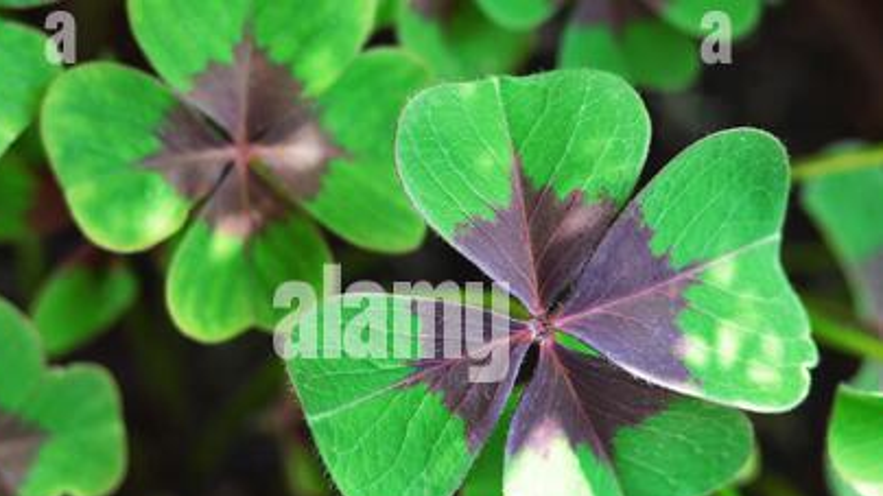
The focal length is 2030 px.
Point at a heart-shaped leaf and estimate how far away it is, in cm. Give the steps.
Location: (702, 280)
Opposite edges: (698, 394), (709, 136)
Size in pixels = sqrt((709 - 698)^2 + (394 - 136)^2) = 258 px
Actual size: about 2.7 cm
Depth = focal length * actual size / size in pixels = 2030 * 2.7 / 258 = 21.2 cm
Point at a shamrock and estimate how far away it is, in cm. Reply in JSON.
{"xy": [589, 324], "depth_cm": 21.6}
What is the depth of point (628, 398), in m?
0.220
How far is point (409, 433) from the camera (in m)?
0.213
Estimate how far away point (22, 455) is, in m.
0.240
